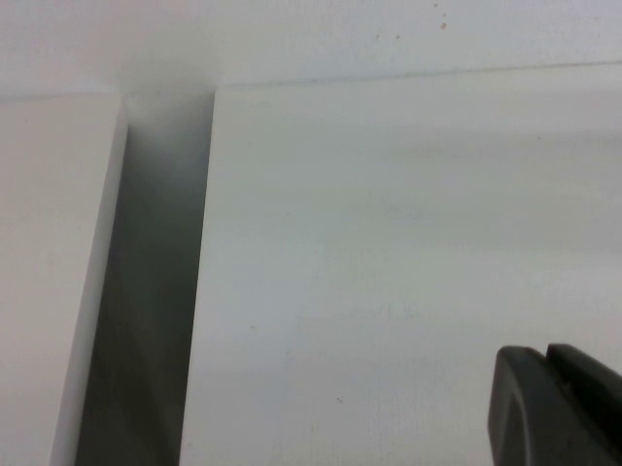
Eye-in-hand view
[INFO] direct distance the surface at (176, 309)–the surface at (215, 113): 29.5 cm
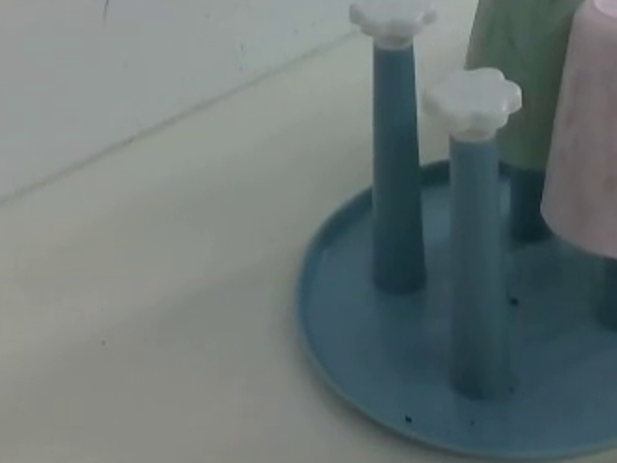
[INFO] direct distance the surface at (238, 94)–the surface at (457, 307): 23.4 cm
